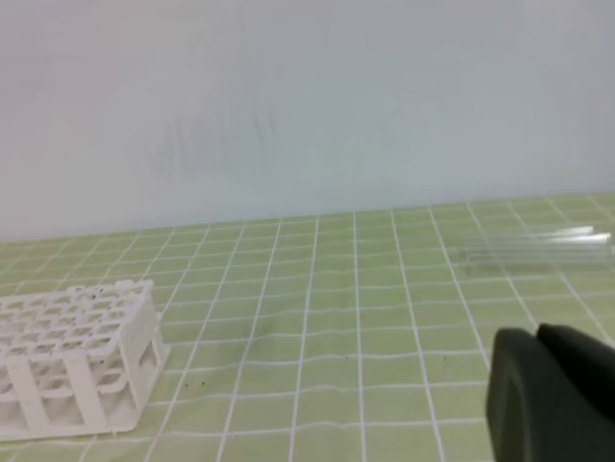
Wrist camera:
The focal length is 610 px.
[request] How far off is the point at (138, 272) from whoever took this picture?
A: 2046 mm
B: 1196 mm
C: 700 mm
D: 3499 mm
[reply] C
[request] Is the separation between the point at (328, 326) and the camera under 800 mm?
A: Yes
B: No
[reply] A
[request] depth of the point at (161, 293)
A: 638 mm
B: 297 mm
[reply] A
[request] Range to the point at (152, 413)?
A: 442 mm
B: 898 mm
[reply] A
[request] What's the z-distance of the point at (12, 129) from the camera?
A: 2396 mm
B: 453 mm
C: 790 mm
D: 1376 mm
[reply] C
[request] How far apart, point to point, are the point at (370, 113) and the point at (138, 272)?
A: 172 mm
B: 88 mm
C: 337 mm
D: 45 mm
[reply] C
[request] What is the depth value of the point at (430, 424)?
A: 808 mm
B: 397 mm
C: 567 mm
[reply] B
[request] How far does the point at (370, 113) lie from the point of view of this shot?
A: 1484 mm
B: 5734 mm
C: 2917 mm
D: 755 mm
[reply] D
